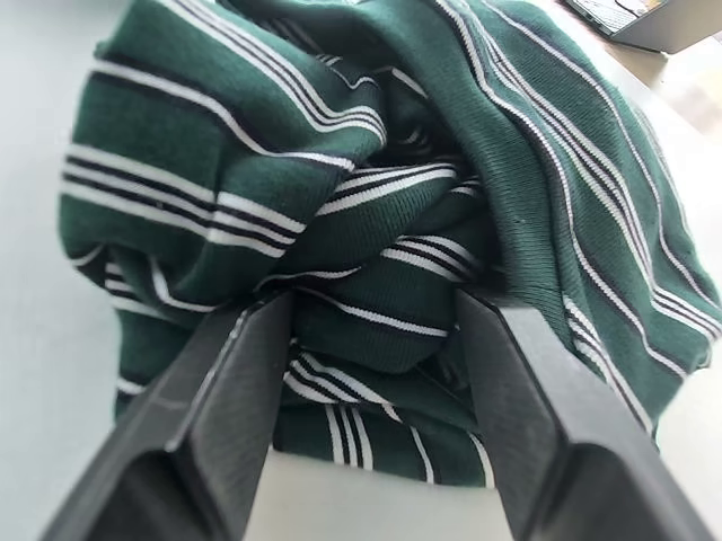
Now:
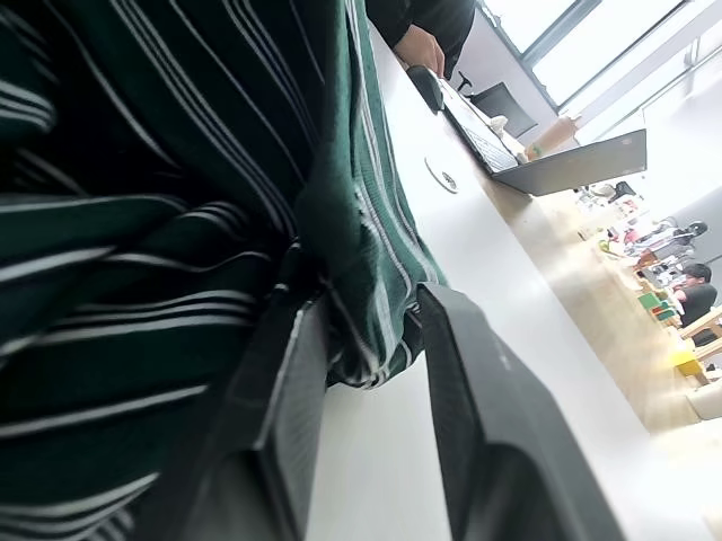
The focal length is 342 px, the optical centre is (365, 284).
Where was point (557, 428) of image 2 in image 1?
on the gripper
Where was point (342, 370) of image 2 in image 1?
on the gripper
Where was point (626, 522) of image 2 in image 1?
out of view
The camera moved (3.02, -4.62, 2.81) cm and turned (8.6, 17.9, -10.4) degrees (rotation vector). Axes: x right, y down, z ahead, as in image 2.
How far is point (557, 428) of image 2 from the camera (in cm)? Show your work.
Match in image 1: it moves with the camera, so can't triangulate
Estimated depth ≈ 5.6 cm
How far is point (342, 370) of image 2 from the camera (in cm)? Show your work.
Match in image 1: it moves with the camera, so can't triangulate
Estimated depth ≈ 10.5 cm
